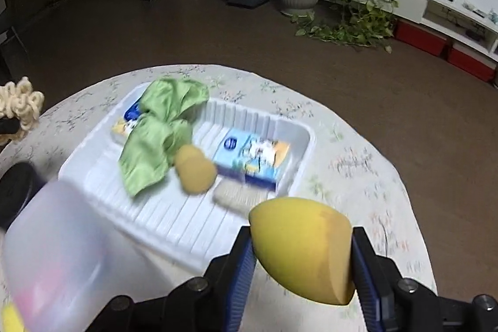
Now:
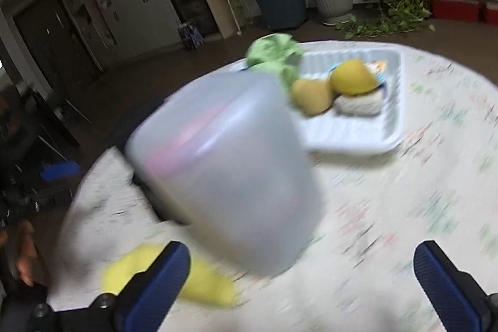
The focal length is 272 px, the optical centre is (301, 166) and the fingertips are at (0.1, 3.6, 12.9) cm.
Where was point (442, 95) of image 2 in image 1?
[342, 201]
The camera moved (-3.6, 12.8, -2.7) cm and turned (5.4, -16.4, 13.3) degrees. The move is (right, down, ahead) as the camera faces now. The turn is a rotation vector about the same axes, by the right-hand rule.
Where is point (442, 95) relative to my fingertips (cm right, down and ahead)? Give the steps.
Same point in image 1: (342, 201)
Lens distortion: too large to triangulate
Estimated depth ≈ 28.0 cm
Right of the camera ≈ 16.5 cm
Down from the camera ≈ -8.3 cm
From the fingertips = (right, down, depth) - fingertips = (16.5, -8.3, 28.0) - (0.1, 3.6, 12.9) = (16.4, -11.9, 15.1) cm
Between the fingers? no
